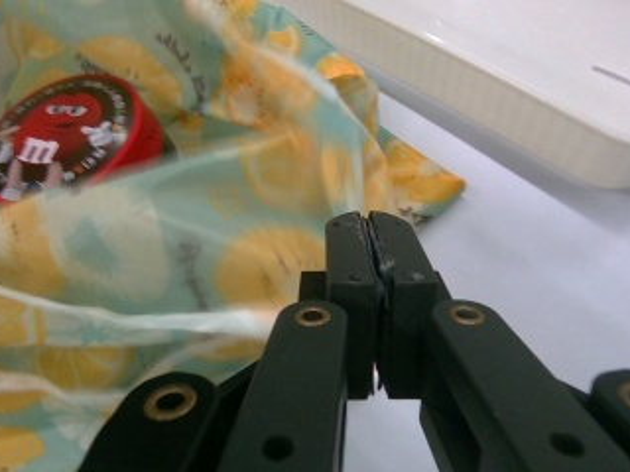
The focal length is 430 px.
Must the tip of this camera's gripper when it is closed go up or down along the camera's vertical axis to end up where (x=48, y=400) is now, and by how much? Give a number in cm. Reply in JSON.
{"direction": "down", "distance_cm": 4.5}

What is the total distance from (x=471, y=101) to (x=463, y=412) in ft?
0.59

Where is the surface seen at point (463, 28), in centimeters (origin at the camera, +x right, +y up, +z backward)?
(9.0, 12.6, -25.4)

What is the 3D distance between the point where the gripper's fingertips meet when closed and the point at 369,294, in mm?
33

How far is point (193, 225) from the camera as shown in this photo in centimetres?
14.6

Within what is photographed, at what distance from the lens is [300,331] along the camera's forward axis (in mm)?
69

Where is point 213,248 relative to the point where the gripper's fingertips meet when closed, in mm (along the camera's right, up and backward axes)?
(-49, 4, -35)

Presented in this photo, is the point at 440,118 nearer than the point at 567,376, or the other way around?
the point at 567,376

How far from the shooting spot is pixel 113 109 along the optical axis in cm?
15.9

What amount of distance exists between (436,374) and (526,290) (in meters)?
0.12

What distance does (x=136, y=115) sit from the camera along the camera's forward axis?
0.16m

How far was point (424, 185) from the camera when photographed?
192 mm

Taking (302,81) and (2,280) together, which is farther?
(302,81)

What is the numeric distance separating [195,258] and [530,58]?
0.693 feet

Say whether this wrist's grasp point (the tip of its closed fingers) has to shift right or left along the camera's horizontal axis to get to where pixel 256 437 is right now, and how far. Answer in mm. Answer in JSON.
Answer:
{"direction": "left", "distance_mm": 22}

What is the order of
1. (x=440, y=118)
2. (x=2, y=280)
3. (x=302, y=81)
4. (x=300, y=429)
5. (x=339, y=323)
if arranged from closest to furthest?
(x=300, y=429) < (x=339, y=323) < (x=2, y=280) < (x=302, y=81) < (x=440, y=118)

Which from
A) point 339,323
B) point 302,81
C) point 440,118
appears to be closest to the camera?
point 339,323

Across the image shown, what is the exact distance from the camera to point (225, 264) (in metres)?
0.15

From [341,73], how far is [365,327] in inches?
5.02

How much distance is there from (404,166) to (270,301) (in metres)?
0.09

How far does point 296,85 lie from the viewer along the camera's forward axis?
0.522 ft

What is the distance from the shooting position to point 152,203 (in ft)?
0.48

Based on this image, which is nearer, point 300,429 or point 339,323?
point 300,429

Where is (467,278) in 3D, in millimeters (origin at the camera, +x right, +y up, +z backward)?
(65, -18, -179)

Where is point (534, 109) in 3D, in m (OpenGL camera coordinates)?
(0.095, 0.055, -0.180)

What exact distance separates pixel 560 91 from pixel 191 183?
7.56 inches

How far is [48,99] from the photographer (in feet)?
0.55
